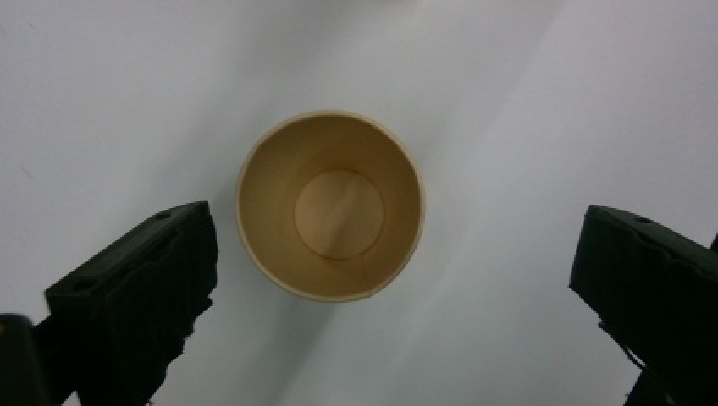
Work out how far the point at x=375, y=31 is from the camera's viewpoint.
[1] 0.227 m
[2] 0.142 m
1
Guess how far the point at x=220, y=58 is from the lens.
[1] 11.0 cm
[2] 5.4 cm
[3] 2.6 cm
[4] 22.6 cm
4
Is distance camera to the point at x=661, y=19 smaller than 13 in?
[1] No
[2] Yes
2
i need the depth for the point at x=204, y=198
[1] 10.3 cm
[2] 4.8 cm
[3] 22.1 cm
3
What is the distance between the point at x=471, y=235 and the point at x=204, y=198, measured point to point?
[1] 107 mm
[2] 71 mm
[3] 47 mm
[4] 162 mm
4
